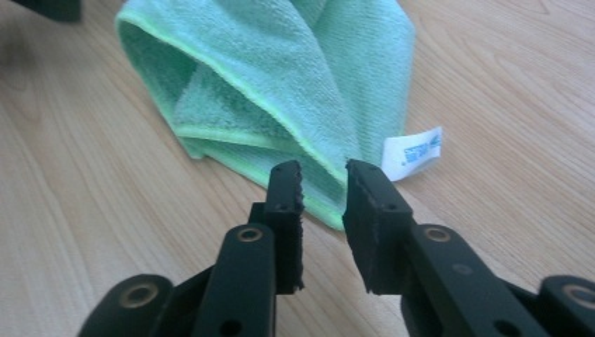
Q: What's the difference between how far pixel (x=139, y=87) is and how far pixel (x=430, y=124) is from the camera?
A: 4.2 cm
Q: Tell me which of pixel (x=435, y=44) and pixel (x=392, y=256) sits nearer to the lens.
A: pixel (x=392, y=256)
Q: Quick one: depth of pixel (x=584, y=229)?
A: 13.0 cm
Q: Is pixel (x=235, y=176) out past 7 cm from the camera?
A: yes
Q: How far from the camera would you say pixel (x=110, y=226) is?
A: 16.1 cm
